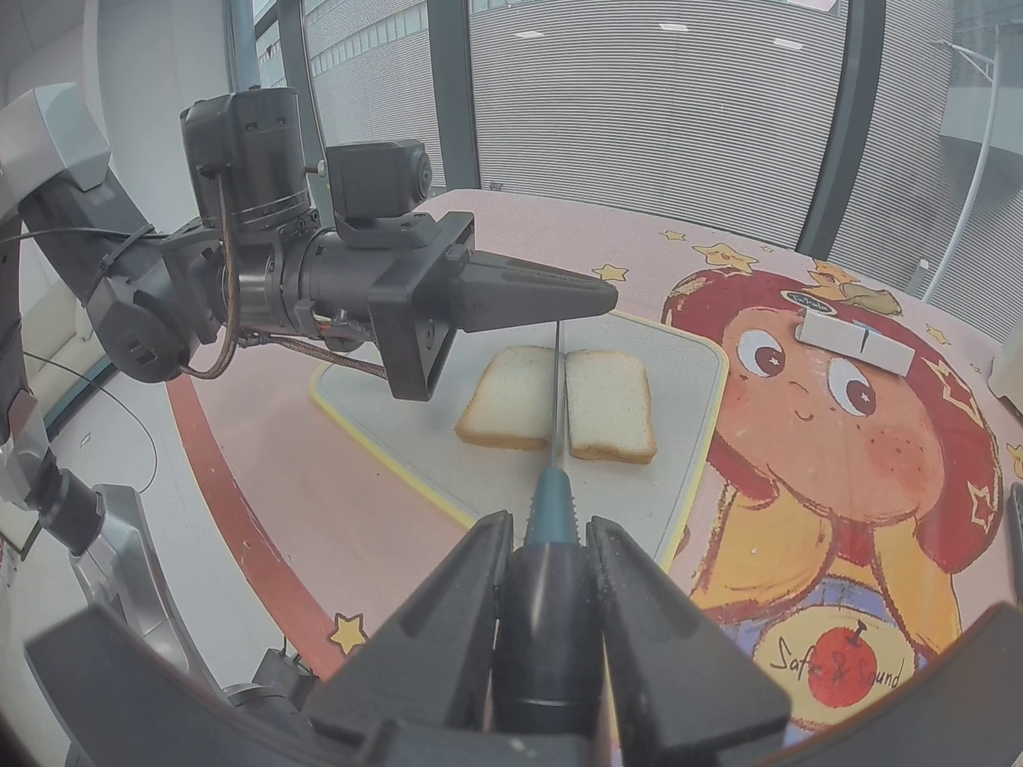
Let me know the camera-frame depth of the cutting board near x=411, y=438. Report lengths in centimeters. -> 17.5 cm
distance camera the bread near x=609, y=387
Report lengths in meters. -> 0.193 m
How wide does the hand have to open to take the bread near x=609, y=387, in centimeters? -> 4.8 cm
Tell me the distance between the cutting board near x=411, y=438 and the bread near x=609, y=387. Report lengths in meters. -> 0.118 m
